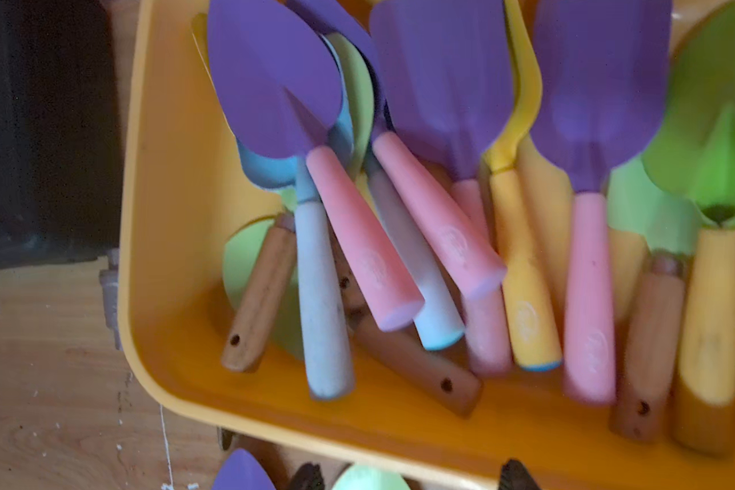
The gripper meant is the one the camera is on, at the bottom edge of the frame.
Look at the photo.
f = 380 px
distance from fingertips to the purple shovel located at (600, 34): 211mm
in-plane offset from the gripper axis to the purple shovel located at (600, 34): right 94mm; up 99mm
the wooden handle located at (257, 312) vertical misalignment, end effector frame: down 33mm
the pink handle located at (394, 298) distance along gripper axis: 90mm
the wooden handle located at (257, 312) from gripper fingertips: 156mm
